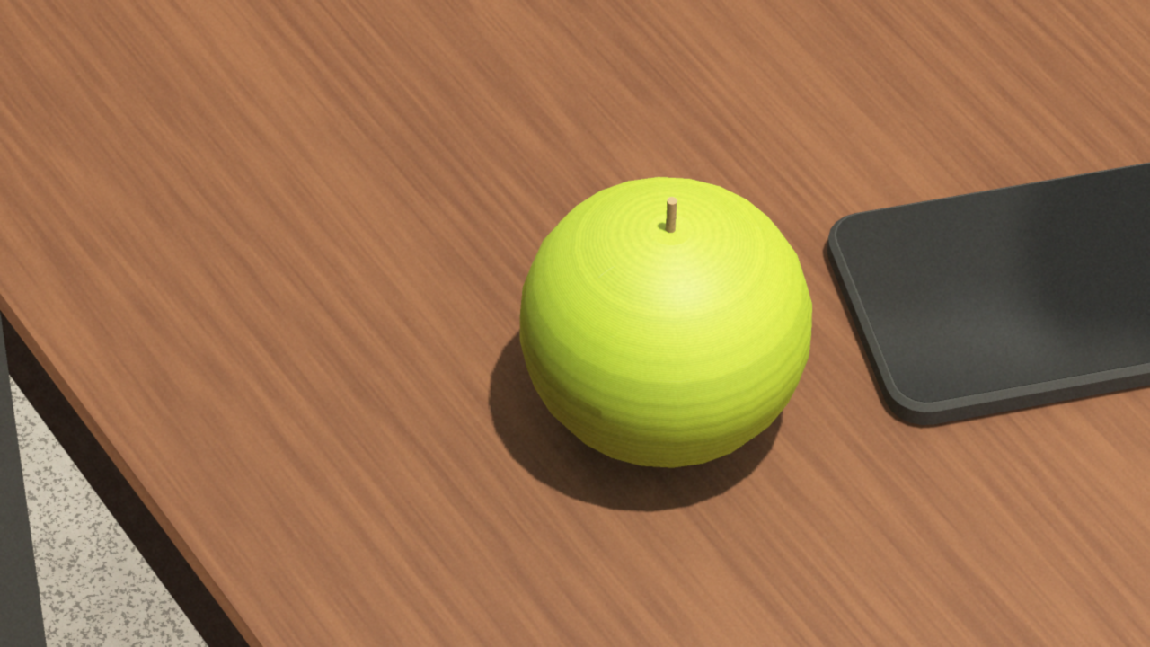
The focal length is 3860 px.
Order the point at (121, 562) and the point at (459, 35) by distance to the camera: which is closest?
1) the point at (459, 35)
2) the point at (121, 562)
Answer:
1) the point at (459, 35)
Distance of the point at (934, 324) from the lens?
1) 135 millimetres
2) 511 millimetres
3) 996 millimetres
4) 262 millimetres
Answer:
3) 996 millimetres
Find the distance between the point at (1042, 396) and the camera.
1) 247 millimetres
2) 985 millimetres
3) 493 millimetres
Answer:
2) 985 millimetres
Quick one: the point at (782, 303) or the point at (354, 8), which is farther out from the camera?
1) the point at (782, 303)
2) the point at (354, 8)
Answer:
2) the point at (354, 8)
